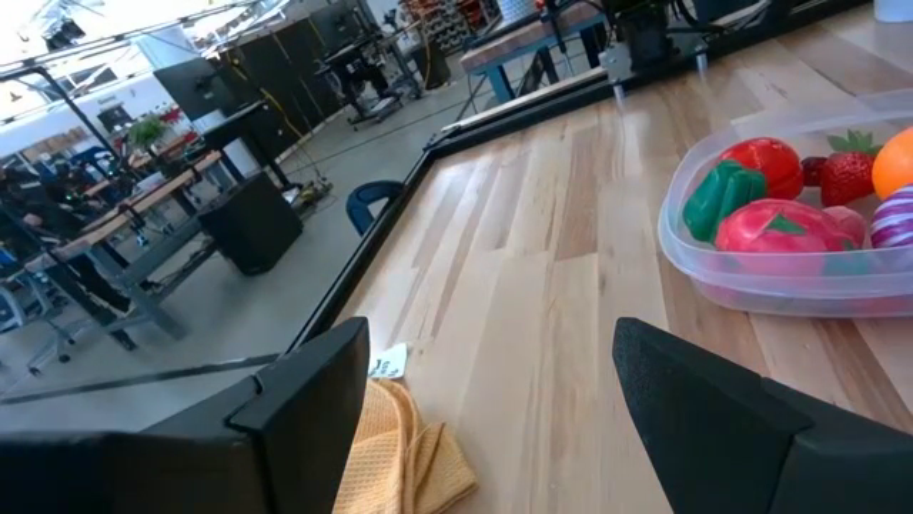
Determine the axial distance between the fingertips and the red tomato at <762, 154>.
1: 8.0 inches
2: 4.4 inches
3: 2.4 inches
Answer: 1: 8.0 inches
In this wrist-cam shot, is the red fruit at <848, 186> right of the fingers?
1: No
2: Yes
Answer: 2: Yes
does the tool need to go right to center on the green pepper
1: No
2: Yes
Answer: 2: Yes
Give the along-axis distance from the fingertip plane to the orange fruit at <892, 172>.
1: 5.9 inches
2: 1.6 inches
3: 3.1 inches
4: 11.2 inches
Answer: 1: 5.9 inches
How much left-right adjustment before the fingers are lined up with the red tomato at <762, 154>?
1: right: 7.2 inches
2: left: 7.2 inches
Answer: 1: right: 7.2 inches
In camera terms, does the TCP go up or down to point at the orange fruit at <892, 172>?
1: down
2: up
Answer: 2: up
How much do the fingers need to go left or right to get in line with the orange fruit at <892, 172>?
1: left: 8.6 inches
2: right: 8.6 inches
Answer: 2: right: 8.6 inches
